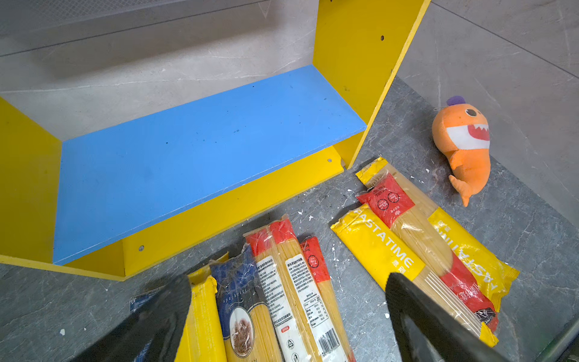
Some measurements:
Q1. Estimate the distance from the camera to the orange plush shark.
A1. Approx. 45.2 centimeters

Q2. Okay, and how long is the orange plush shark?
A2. Approx. 20.5 centimeters

